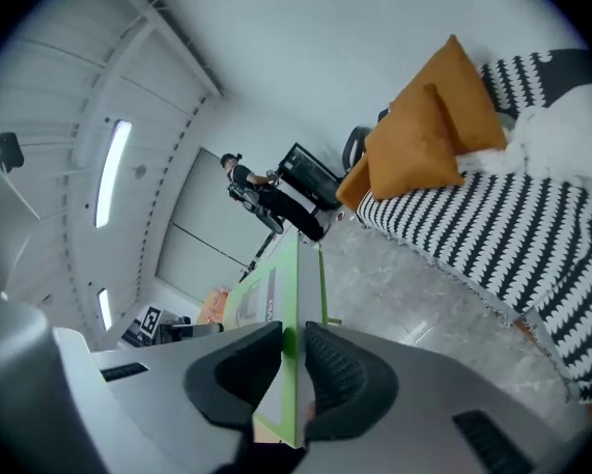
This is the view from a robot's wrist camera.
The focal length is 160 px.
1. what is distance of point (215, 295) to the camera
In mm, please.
3644 mm
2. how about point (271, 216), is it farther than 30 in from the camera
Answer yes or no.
Yes
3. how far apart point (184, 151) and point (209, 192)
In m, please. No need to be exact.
1.03 m
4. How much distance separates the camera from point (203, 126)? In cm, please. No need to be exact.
250 cm
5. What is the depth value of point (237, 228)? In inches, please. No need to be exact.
138 in
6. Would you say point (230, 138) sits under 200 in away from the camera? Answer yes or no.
Yes
